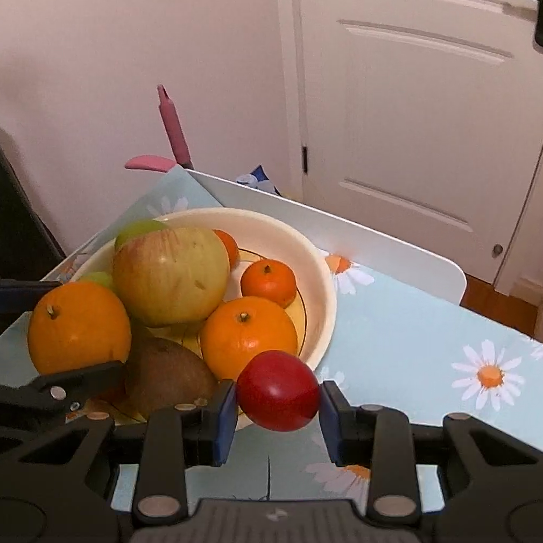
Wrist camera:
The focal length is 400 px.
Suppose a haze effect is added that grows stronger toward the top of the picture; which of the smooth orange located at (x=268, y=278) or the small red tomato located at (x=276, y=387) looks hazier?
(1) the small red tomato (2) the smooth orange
2
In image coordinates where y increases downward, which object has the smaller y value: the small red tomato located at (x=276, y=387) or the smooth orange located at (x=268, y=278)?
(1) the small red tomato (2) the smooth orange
2
